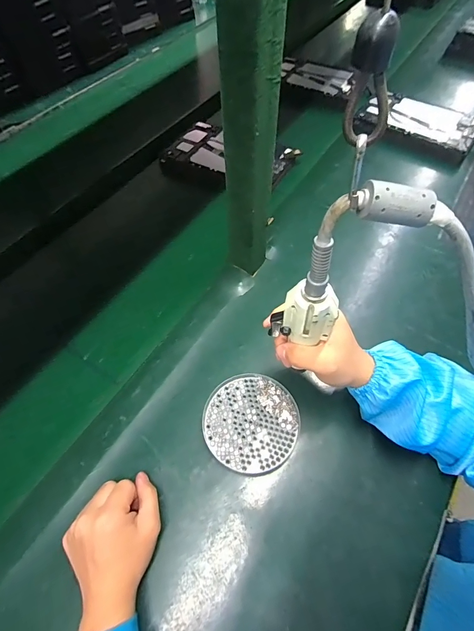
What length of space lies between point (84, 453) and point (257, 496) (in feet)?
0.681

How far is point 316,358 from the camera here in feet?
0.971

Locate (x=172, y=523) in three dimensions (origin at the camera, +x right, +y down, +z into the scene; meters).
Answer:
(-0.068, 0.221, 0.342)

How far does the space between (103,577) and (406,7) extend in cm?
182.4

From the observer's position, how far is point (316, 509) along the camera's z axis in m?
0.353

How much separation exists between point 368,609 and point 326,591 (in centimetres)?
4.2

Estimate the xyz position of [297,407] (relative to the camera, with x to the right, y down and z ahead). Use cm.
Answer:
(7.3, 11.2, 39.1)

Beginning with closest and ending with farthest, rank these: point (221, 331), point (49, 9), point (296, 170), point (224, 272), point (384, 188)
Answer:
point (384, 188)
point (221, 331)
point (224, 272)
point (296, 170)
point (49, 9)

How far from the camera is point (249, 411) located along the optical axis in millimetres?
398

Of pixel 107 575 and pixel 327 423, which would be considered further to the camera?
pixel 327 423

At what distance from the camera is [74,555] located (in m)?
0.302

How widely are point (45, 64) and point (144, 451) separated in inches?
38.60

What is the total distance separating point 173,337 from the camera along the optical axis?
0.452 meters

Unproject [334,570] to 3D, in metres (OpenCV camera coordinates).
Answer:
(0.098, 0.257, 0.326)

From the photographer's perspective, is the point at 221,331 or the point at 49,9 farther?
the point at 49,9

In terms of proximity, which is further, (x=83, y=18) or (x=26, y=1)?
(x=83, y=18)

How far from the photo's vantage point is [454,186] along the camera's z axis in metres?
0.640

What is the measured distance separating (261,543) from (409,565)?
0.150 meters

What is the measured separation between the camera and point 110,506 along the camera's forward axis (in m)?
0.308

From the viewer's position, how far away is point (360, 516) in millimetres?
351

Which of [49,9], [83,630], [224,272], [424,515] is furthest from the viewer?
[49,9]

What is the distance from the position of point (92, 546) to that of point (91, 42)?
3.673ft

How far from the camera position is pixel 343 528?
34.5 centimetres
